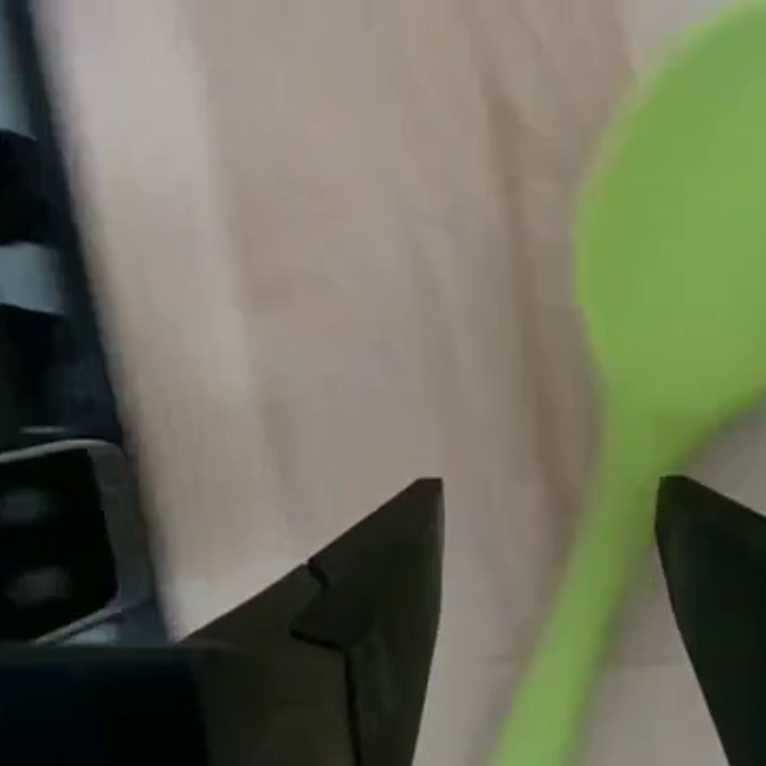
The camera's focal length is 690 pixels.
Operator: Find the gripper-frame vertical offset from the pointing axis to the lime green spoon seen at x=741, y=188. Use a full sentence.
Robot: Aligning the fingers with the lime green spoon seen at x=741, y=188, as seen in the wrist camera, takes a vertical move of 4.7 cm up.
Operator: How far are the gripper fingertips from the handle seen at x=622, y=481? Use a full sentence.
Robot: From the fingertips, the distance to the handle seen at x=622, y=481 comes to 3.0 cm.
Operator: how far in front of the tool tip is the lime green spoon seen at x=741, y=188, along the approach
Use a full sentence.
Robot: Counting only the direction the gripper points, the lime green spoon seen at x=741, y=188 is ahead of the jaw tips by 2.0 cm.
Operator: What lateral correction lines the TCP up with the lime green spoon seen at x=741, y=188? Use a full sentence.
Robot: The lateral move that lines the hand up with the lime green spoon seen at x=741, y=188 is 3.2 cm to the right.
